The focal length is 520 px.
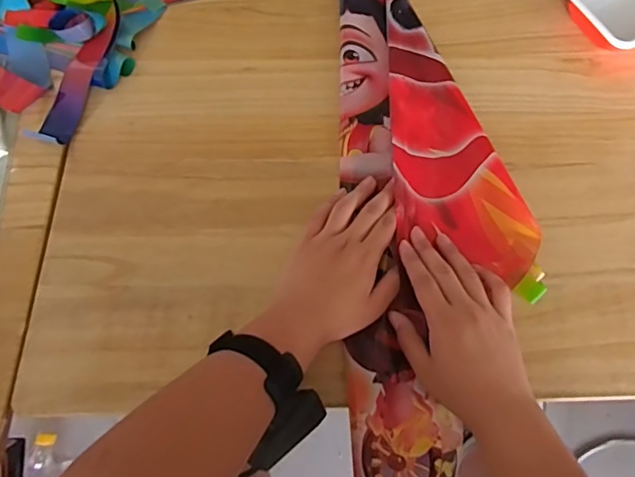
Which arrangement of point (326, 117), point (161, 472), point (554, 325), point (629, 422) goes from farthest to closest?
1. point (629, 422)
2. point (326, 117)
3. point (554, 325)
4. point (161, 472)

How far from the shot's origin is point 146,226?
58.2 cm

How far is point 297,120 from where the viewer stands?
1.928 ft

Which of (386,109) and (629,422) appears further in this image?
(629,422)

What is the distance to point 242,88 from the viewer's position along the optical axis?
609mm

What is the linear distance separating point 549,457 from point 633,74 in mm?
454

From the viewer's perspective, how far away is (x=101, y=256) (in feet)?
1.915

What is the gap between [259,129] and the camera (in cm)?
59.3

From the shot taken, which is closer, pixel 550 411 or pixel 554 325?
pixel 554 325

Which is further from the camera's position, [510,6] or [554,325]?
[510,6]

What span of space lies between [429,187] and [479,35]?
0.699 ft

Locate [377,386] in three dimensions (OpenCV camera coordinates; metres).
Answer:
(0.058, 0.135, 0.505)

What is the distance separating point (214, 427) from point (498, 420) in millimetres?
225

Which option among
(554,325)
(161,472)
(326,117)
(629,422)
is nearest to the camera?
(161,472)

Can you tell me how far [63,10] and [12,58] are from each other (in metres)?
0.084

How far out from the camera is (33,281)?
58.5cm

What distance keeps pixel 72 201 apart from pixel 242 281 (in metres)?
0.214

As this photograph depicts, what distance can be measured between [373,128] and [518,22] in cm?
23.9

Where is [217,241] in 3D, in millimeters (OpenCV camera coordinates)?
(-104, 0, 571)

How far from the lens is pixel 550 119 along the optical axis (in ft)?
1.879

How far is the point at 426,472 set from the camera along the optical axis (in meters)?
0.476

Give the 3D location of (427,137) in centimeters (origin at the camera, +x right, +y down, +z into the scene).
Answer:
(12.3, -11.3, 56.0)

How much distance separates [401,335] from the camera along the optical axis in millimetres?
504
